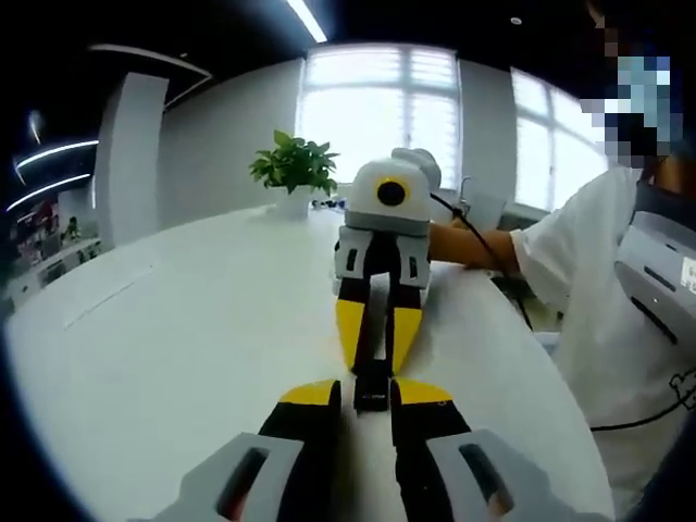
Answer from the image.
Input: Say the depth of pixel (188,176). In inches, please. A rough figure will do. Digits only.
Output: 90
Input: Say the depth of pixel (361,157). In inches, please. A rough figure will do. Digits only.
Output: 84
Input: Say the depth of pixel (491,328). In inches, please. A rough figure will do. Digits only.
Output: 8
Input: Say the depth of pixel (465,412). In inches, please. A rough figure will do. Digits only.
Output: 4
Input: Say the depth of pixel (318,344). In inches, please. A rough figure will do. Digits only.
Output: 7
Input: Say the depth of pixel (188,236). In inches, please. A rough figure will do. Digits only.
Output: 22
